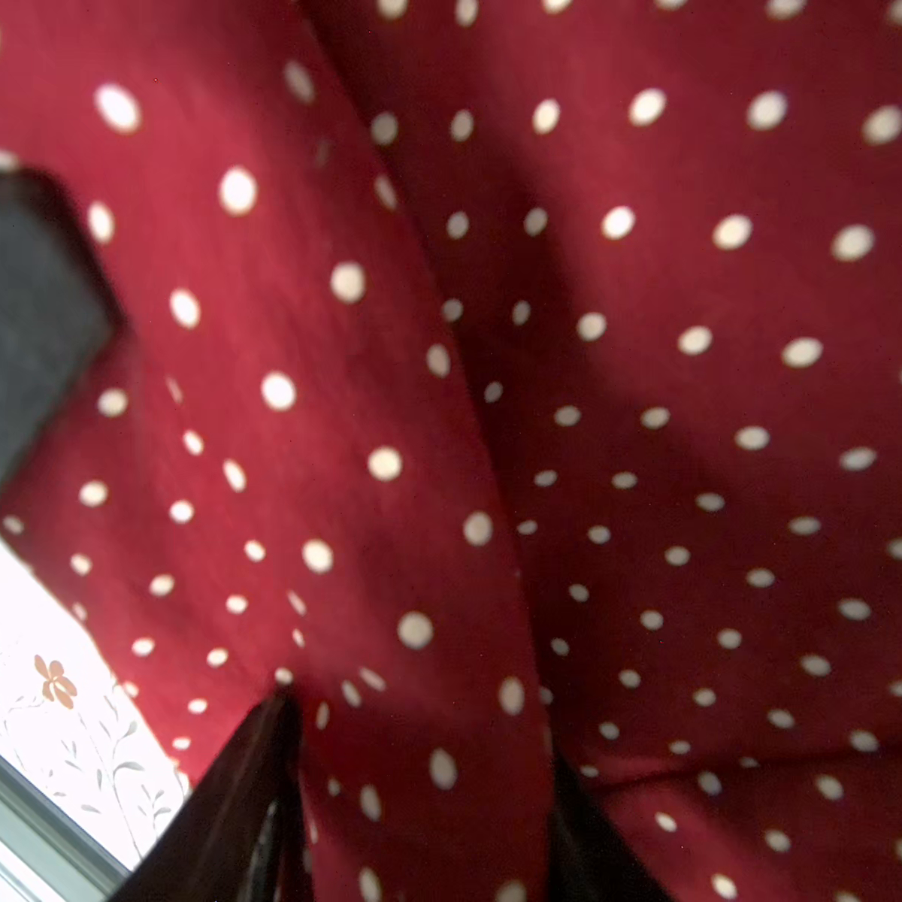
Q1. Shift needed to aim at the dotted cloth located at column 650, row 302, excluding any forward motion, in cm? Format: JSON Count left and down as positive.
A1. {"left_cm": -3.6, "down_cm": -7.2}

Q2. If the hand keeps moving straight where it points, how far until the fingertips are level with the dotted cloth, in cm? Format: JSON
A2. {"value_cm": 1.3}

